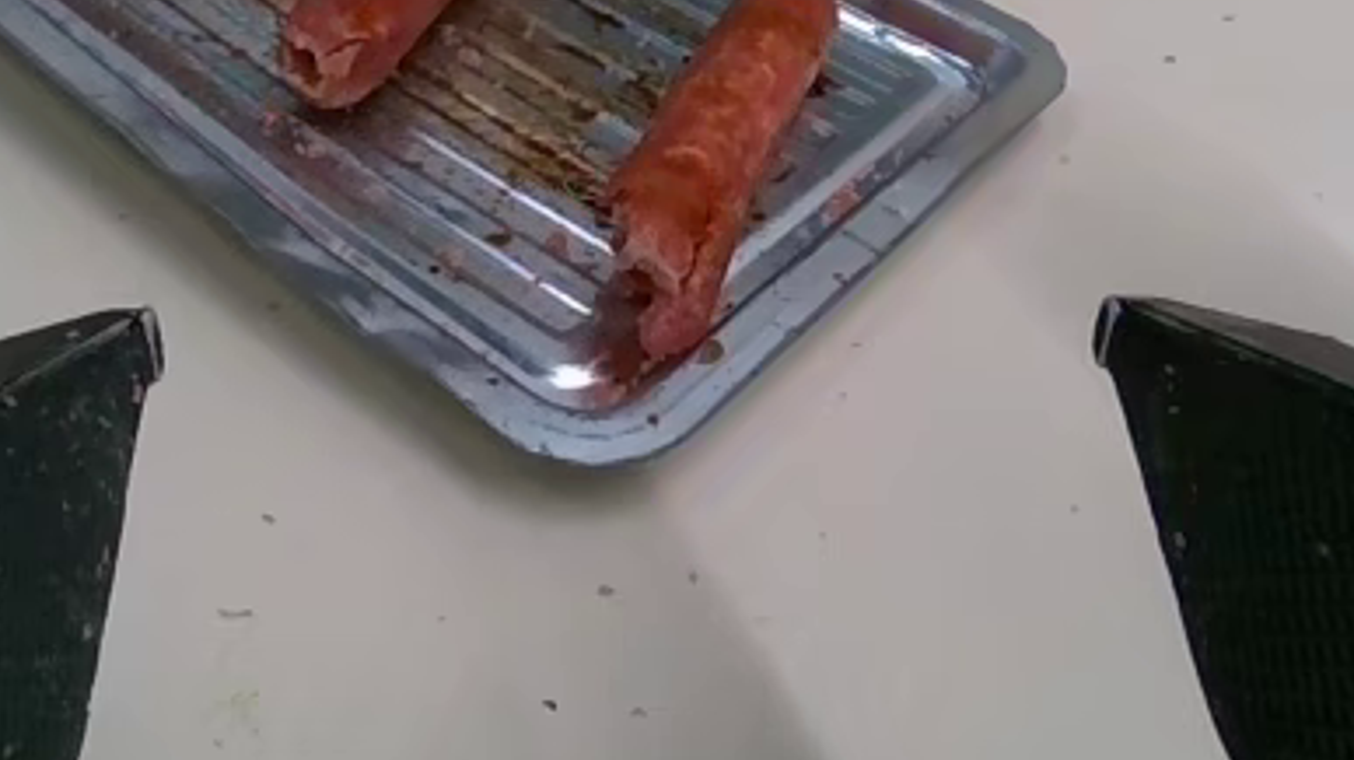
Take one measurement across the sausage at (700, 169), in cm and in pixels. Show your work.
Actual size ~ 1.8 cm
Edge pixels: (637, 142), (757, 193)
Apparent size = sqrt((757 - 637)**2 + (193 - 142)**2) = 130 px
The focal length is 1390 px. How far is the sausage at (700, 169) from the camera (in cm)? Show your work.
Distance from the camera = focal length * actual size / apparent size = 1390 * 1.8 / 130 = 19.2 cm
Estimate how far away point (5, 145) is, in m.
0.203
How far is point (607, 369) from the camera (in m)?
0.172
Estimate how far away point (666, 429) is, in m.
0.160
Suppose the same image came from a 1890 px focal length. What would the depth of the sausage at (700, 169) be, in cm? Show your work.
Distance from the camera = focal length * actual size / apparent size = 1890 * 1.8 / 130 = 26.2 cm
